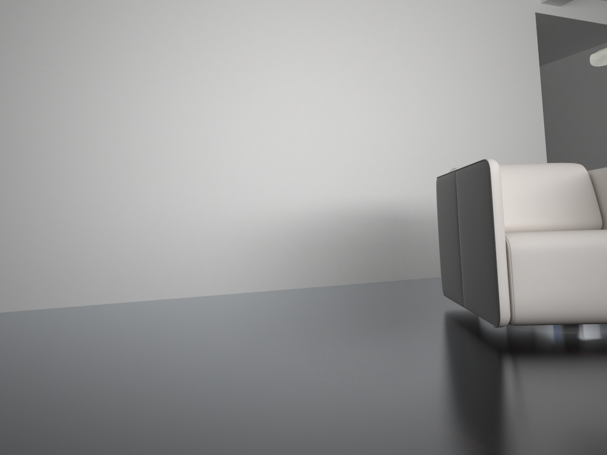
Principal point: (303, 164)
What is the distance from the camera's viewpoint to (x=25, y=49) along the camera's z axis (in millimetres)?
3051

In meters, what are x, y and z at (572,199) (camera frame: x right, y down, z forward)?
(1.26, 0.16, 2.45)

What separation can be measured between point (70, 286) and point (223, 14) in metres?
1.97

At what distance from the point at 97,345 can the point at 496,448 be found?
152 cm

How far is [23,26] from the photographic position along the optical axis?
10.0 feet

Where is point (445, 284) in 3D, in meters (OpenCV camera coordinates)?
(0.71, 0.60, 2.60)

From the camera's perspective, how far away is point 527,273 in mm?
1846

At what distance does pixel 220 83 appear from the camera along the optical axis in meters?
3.48

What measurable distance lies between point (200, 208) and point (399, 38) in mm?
2038

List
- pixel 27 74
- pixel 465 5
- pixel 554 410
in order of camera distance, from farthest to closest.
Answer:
pixel 465 5, pixel 27 74, pixel 554 410

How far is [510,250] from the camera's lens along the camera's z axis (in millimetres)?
1869

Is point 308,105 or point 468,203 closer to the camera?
point 468,203

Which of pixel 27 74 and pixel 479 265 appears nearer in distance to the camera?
pixel 479 265

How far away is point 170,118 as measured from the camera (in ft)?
10.9

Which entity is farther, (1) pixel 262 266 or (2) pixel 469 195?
(1) pixel 262 266

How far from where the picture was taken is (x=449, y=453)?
99 centimetres

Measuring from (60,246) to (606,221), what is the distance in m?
2.87

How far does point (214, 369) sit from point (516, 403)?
0.86 meters

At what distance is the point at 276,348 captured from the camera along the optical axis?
6.11 ft

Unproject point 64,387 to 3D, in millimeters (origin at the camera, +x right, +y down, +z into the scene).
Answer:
(-670, 626, 1466)

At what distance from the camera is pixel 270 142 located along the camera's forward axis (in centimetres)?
357

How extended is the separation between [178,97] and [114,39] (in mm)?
519

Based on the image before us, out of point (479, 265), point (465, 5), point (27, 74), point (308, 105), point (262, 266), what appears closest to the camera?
point (479, 265)
